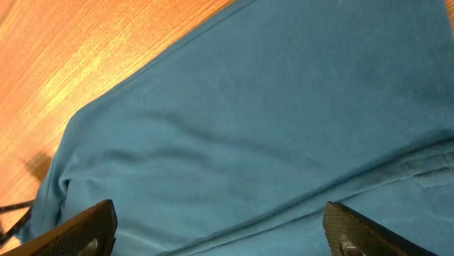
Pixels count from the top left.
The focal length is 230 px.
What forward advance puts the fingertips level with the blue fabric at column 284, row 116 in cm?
14.4 centimeters
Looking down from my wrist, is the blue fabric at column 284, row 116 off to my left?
no
